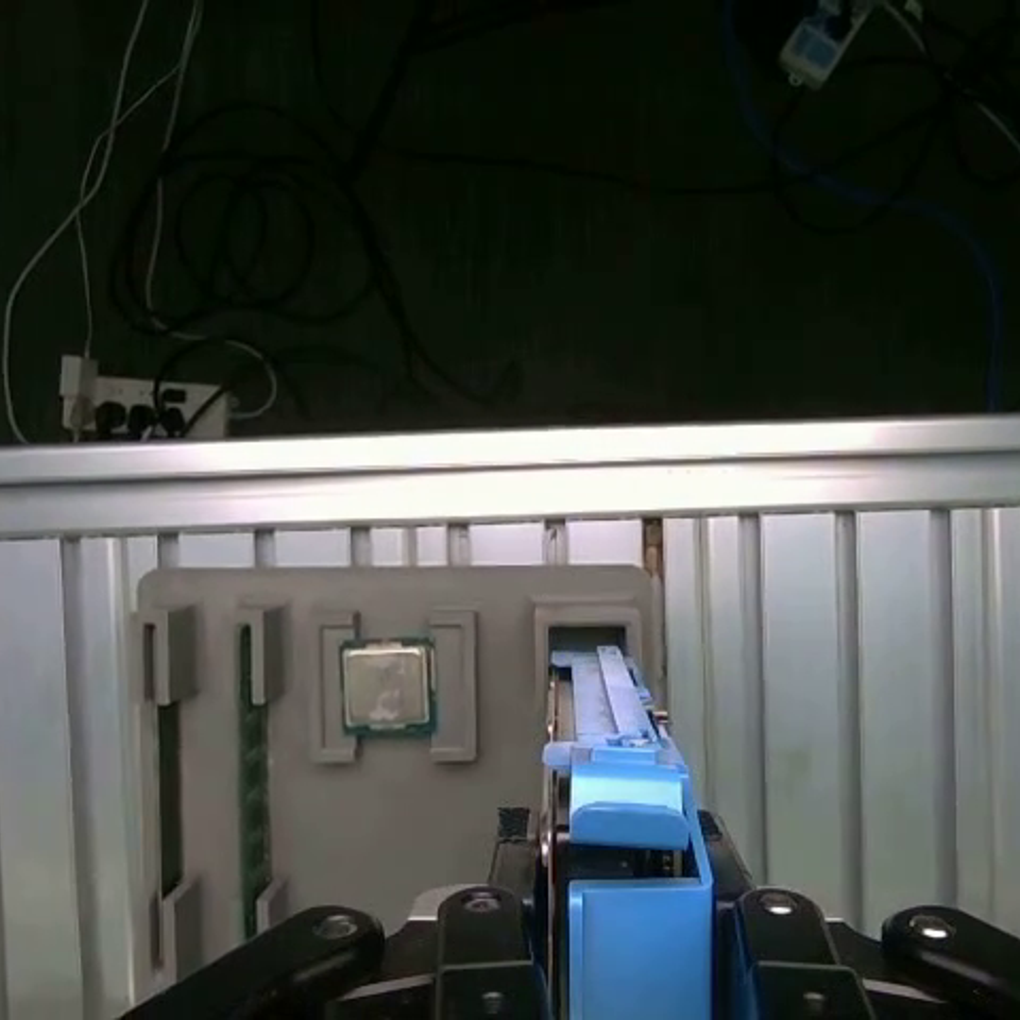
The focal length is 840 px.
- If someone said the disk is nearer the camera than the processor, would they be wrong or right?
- Right
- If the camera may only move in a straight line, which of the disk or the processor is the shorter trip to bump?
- The disk
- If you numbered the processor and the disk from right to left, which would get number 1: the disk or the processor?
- The disk
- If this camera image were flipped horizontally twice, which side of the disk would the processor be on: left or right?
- Left
